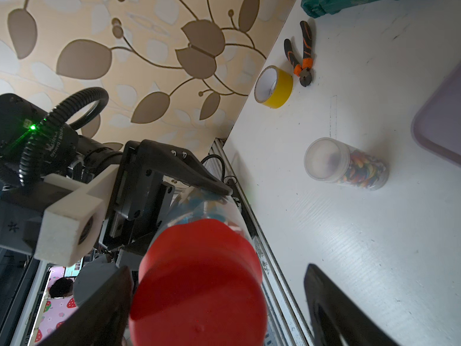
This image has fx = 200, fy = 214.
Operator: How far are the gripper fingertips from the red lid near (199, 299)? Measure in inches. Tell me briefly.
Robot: Roughly 0.5 in.
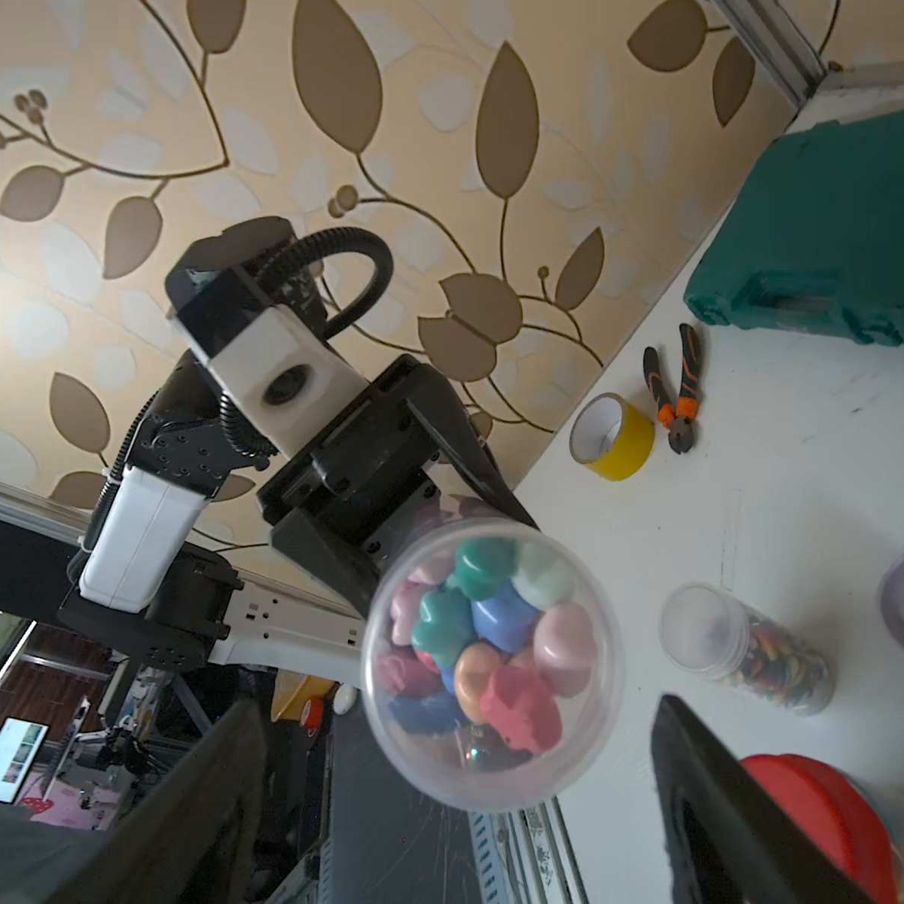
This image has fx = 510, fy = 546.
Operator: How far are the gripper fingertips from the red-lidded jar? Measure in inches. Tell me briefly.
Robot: Roughly 10.2 in.
